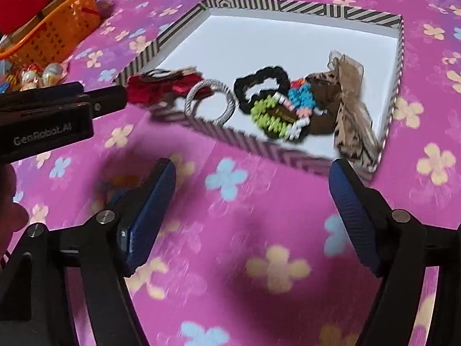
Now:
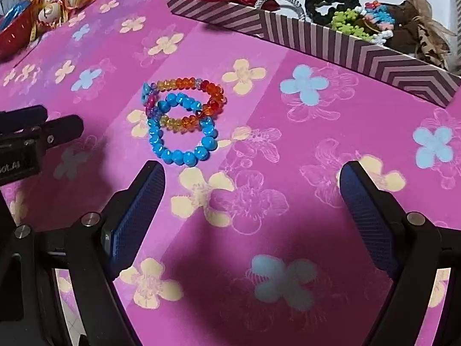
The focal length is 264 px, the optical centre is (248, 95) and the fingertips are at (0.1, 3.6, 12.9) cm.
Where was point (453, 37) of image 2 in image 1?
[387, 104]
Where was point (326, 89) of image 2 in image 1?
[245, 183]
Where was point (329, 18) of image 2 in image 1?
[251, 108]
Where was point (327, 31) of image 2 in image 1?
[238, 133]
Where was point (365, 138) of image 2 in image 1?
[275, 230]
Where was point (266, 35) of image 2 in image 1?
[196, 129]
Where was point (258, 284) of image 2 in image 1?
[186, 342]
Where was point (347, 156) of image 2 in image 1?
[256, 246]
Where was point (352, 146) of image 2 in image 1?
[262, 237]
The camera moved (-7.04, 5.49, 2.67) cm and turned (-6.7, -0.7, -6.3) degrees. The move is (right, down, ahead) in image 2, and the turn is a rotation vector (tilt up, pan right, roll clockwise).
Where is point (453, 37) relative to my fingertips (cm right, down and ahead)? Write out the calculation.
Same point in image 1: (387, 104)
Lens distortion: too large to triangulate
Estimated depth ~ 20.1 cm
Right of the camera ~ 20.6 cm
Down from the camera ~ -5.8 cm
Offset = (right, down, depth) - fingertips = (20.6, -5.8, 20.1) - (0.1, 3.6, 12.9) = (20.5, -9.4, 7.2) cm
Between the fingers? no
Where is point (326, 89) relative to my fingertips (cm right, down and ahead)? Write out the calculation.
Same point in image 1: (245, 183)
Lens distortion: small
Corrected for the turn = (245, 183) rotated by (6.7, 0.7, 6.3) degrees = (241, 149)
Disparity in x = 241 - 326 = -85 px
Pixels from centre = 241 - 248 = -7 px
Depth = (focal length * move right - pixels from centre * move ahead) / disparity = (264 * (-7.04) - (-7) * 2.67) / (-85) = (-1858.56 - (-18.69)) / (-85) = -1839.87 / (-85) = 21.6 cm
Right of the camera ~ 6.6 cm
Down from the camera ~ -0.5 cm
Offset = (right, down, depth) - fingertips = (6.6, -0.5, 21.6) - (0.1, 3.6, 12.9) = (6.5, -4.1, 8.7) cm
Between the fingers? no
